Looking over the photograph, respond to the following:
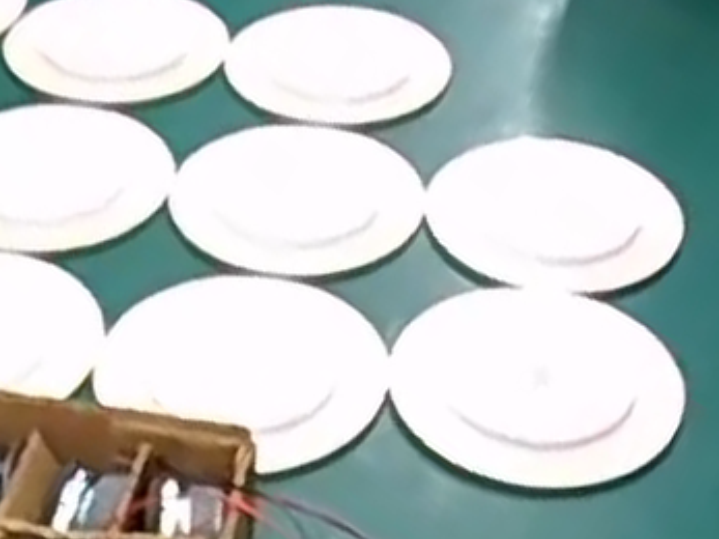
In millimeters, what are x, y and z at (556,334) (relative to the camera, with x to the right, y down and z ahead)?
(72, 24, 558)

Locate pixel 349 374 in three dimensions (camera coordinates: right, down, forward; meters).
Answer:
(-0.004, 0.037, 0.544)

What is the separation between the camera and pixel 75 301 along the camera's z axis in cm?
57.5

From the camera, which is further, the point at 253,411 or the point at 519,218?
the point at 519,218

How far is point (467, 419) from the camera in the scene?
524mm

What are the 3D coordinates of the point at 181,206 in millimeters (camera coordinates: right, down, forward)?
(-72, -25, 620)

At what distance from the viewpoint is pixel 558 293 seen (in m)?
0.589

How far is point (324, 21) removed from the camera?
2.428 ft

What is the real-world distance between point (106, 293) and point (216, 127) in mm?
126

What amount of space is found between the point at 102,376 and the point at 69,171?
12.9 centimetres

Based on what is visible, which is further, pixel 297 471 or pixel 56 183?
pixel 56 183

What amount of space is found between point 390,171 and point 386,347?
4.42 inches

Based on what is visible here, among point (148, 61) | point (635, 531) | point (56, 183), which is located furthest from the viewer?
point (148, 61)

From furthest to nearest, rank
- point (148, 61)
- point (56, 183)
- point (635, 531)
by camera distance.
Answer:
1. point (148, 61)
2. point (56, 183)
3. point (635, 531)

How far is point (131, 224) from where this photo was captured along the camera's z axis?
61.2 centimetres

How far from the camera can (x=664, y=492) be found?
1.672 ft

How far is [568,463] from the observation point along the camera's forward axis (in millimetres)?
512

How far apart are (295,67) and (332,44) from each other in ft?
0.084

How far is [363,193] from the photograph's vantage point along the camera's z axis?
0.633 meters

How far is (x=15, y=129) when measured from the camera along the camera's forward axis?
656 millimetres

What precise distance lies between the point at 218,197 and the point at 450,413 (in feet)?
0.505

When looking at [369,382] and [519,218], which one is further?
[519,218]

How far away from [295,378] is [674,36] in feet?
1.034
